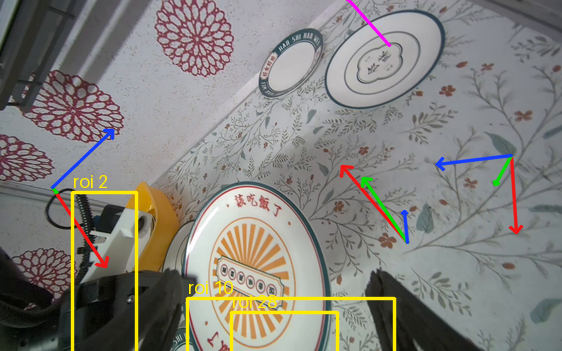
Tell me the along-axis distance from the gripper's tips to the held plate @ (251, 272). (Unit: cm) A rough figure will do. 7
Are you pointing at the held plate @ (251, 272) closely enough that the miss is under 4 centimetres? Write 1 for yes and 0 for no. 0
